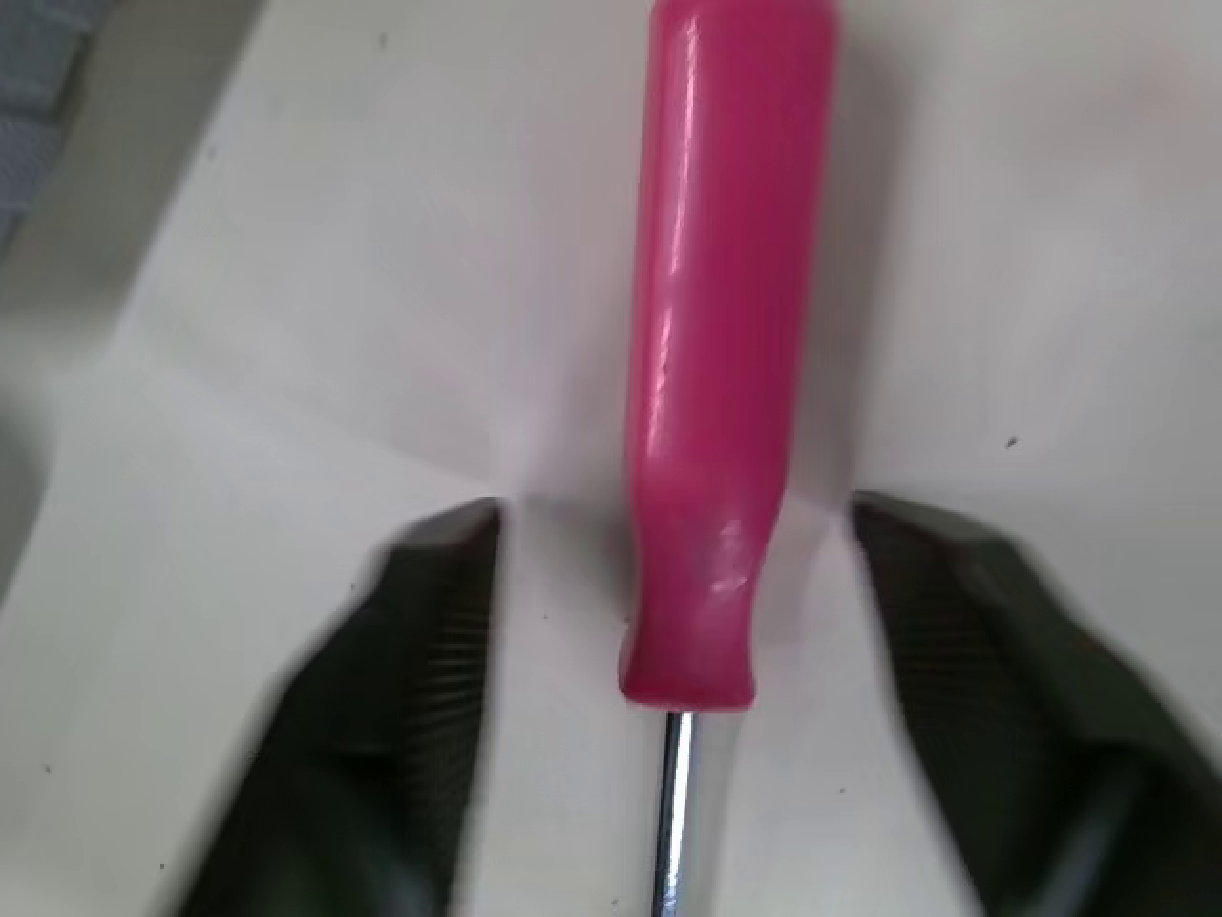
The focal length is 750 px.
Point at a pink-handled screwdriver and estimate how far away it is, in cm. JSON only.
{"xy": [739, 67], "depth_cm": 7.9}
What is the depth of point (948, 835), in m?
0.076
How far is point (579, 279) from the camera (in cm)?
9.1
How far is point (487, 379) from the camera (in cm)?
9.7
